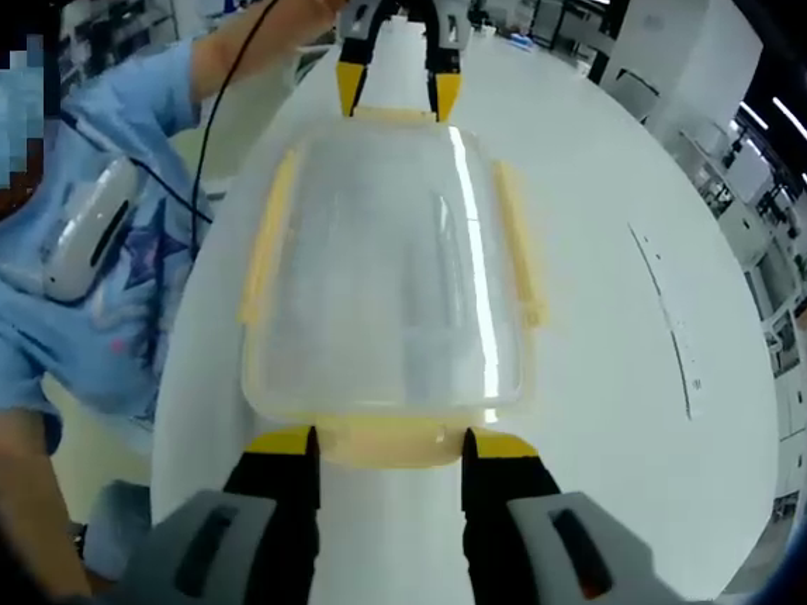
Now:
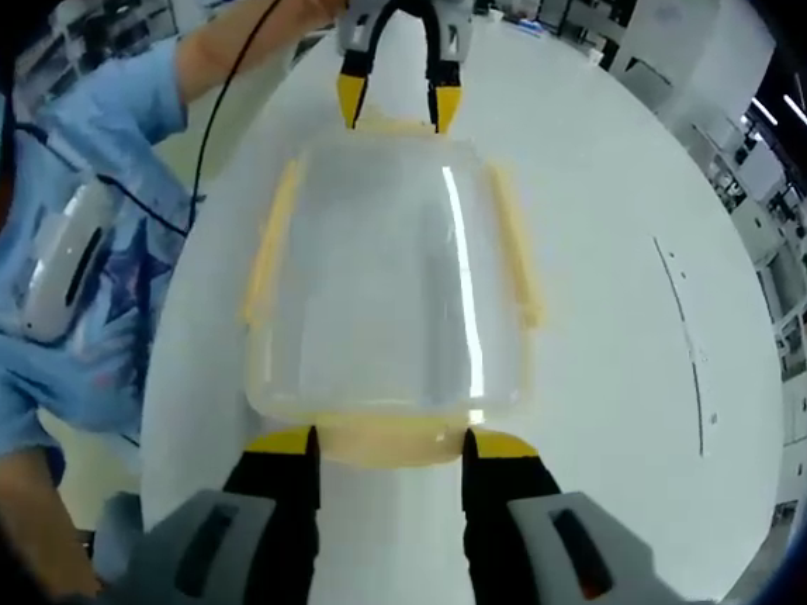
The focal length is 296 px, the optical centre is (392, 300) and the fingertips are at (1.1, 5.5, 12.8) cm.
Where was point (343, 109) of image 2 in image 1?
[341, 95]
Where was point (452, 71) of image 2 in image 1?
[451, 58]
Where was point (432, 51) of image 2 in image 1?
[431, 42]
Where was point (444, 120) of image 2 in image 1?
[445, 107]
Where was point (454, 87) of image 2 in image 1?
[454, 74]
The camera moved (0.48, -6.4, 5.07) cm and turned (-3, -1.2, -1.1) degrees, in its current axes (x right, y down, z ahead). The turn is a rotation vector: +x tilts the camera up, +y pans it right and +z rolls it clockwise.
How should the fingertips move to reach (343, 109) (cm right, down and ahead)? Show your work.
In image 1: (341, 95)
Lens distortion: too large to triangulate
Depth ≈ 18.5 cm
Right of the camera ≈ -3.6 cm
Down from the camera ≈ -14.3 cm
Offset = (right, down, depth) - fingertips = (-3.6, -14.3, 18.5) - (1.1, 5.5, 12.8) = (-4.7, -19.8, 5.7) cm
Would closing now pinch that exact spot? no
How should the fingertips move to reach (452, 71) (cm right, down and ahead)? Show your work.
In image 1: (451, 58)
Lens distortion: too large to triangulate
Depth ≈ 17.1 cm
Right of the camera ≈ 4.5 cm
Down from the camera ≈ -17.4 cm
Offset = (right, down, depth) - fingertips = (4.5, -17.4, 17.1) - (1.1, 5.5, 12.8) = (3.4, -22.9, 4.3) cm
Would closing now pinch that exact spot? no
